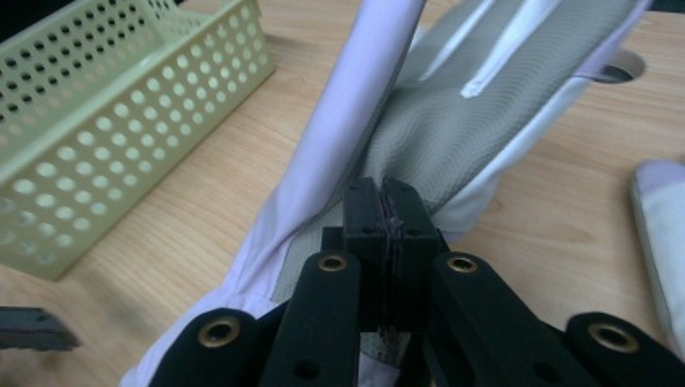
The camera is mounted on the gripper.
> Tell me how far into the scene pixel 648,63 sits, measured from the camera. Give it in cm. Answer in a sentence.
The distance from the camera to pixel 648,63 is 26.5 cm.
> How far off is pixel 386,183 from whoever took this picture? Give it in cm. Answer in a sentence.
Pixel 386,183 sits 10.7 cm from the camera.
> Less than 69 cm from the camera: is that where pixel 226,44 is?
yep
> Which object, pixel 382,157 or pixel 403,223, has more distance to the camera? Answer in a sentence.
Of pixel 382,157 and pixel 403,223, the more remote from the camera is pixel 382,157.
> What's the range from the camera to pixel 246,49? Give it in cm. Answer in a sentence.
Pixel 246,49 appears at a camera distance of 31.6 cm.
